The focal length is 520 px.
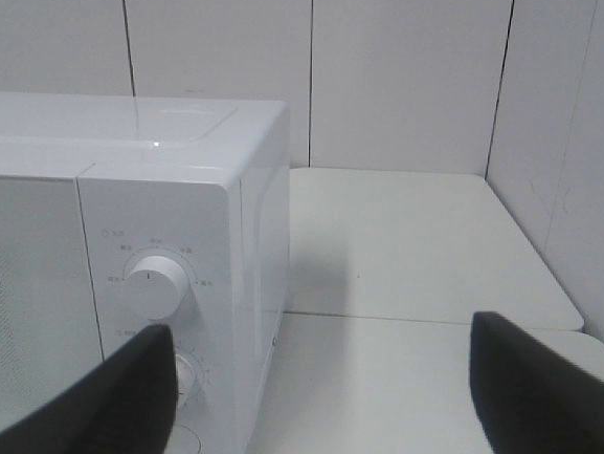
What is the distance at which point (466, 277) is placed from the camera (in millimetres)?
580

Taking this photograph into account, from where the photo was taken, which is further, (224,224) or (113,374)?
(224,224)

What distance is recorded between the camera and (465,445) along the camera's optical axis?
0.370 metres

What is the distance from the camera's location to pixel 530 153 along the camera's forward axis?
68.1 cm

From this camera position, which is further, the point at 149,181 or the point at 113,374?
the point at 149,181

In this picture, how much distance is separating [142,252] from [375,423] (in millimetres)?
215

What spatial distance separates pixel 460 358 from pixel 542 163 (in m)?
0.312

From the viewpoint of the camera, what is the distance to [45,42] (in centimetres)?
81.9

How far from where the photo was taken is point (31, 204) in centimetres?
28.3

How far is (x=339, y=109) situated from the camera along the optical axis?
0.844 m

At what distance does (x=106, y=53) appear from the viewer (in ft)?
2.693

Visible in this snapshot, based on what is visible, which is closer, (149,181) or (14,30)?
(149,181)

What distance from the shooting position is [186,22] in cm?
79.4

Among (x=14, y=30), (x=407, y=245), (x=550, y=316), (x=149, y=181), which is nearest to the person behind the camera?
(x=149, y=181)

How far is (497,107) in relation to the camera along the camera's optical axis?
0.826 meters

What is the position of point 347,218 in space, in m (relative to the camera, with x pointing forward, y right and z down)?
(0.714, 0.062, -0.012)

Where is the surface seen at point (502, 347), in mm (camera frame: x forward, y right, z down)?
(101, 39, 23)

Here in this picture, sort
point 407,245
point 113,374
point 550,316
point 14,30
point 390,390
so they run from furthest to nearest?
point 14,30 > point 407,245 > point 550,316 > point 390,390 > point 113,374

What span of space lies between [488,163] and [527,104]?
0.558 ft

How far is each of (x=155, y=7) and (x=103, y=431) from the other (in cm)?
80.6

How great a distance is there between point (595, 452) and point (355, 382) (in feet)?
1.194

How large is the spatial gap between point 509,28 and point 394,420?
64.0 cm

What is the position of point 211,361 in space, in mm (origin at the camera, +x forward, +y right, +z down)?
(316, -53, 80)
